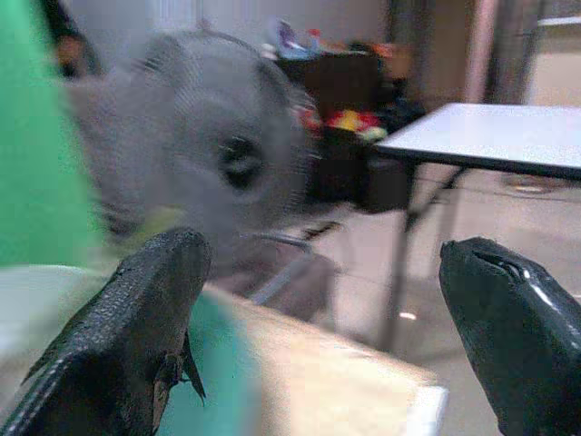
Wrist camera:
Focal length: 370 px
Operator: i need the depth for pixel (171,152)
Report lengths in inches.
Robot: 22.7in
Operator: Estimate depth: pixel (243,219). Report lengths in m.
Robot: 0.725m
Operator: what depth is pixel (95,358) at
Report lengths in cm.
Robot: 5.6cm
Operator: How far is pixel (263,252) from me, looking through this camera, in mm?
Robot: 863mm
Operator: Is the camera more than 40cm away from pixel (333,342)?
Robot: no
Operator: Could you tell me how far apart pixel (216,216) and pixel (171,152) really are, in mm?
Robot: 143mm
